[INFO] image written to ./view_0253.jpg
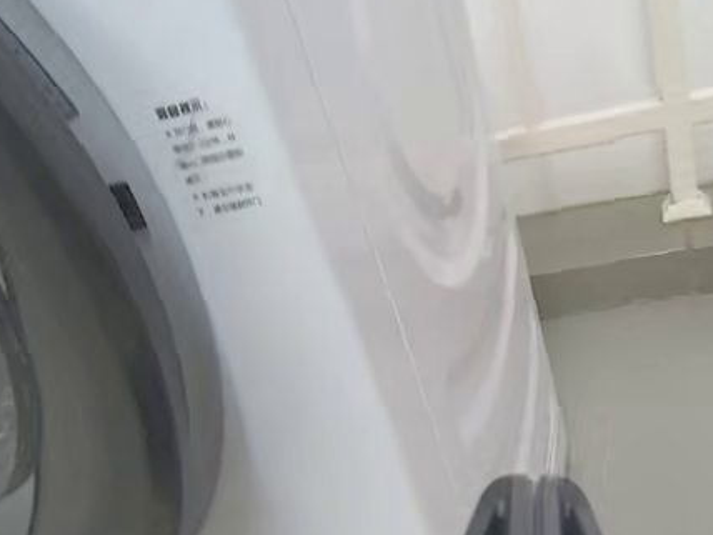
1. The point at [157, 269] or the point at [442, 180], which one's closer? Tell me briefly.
Closer: the point at [157, 269]
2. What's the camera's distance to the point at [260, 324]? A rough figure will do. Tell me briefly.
38 cm or so.
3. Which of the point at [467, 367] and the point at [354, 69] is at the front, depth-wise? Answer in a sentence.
It's the point at [354, 69].
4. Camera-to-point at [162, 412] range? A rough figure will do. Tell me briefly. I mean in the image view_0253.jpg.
Approximately 35 cm.
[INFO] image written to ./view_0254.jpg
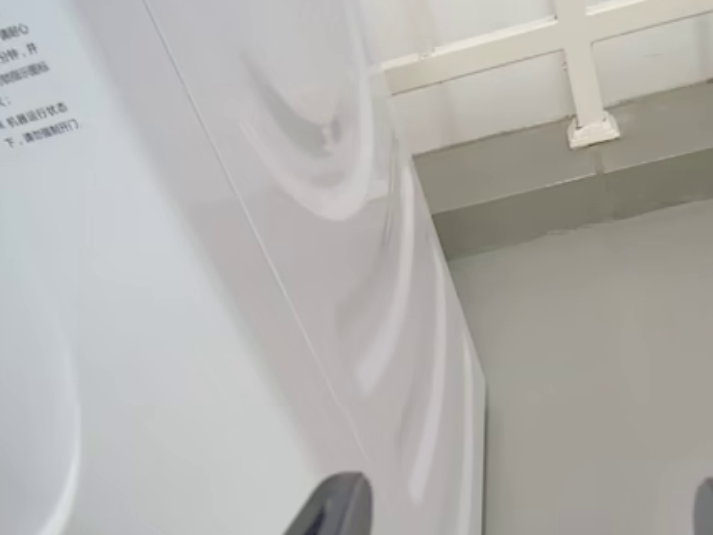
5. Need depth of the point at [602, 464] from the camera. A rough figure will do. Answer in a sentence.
Its depth is about 69 cm.
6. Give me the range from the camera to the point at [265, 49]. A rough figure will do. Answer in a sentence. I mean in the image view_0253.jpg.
The camera is 34 cm from the point at [265, 49].
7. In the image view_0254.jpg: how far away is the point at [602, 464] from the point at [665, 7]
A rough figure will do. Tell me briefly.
Somewhere around 65 cm.
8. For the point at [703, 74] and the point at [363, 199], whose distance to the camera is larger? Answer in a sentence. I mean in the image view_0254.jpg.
The point at [703, 74] is the more distant one.
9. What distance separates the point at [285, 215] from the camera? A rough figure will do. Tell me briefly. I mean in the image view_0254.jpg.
Approximately 41 cm.
